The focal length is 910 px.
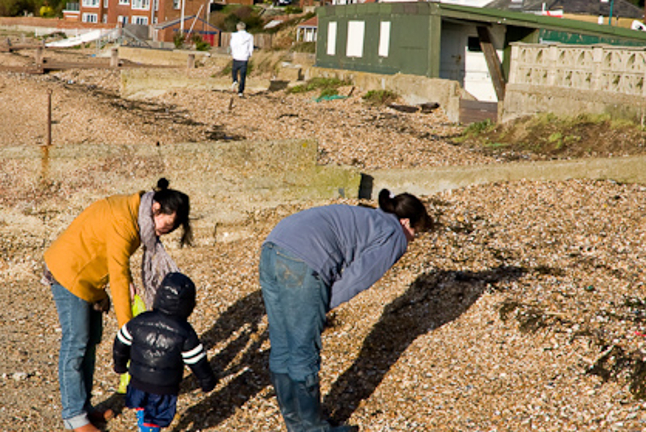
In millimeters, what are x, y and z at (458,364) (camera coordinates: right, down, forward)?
(912, 1011, 6394)

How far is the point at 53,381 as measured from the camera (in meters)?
6.54

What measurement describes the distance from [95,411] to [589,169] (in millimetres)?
7198

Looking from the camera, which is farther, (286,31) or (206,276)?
(286,31)

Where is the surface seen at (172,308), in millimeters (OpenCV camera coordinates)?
(-841, 518, 5032)

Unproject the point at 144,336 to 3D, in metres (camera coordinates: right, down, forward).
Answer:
(-1.00, 0.67, 5.02)

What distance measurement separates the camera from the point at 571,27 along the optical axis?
23.3 m

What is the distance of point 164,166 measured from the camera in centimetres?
930

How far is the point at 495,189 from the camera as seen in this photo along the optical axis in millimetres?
10564

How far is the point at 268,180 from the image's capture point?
9743mm

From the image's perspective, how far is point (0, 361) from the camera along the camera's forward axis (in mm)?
6862

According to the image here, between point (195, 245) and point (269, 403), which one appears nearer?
point (269, 403)

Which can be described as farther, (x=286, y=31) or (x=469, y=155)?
(x=286, y=31)

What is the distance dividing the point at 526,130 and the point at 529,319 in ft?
33.2

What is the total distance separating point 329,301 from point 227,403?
153cm

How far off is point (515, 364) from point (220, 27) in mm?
73330

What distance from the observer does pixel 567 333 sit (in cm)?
646

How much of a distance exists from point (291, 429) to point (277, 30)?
61024 millimetres

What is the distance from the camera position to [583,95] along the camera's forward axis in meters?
15.9

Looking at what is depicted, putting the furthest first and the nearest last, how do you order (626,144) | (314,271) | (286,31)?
(286,31) > (626,144) > (314,271)

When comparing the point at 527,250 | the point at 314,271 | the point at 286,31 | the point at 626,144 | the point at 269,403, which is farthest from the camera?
the point at 286,31

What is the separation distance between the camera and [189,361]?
5.08m

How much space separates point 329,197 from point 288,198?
501mm
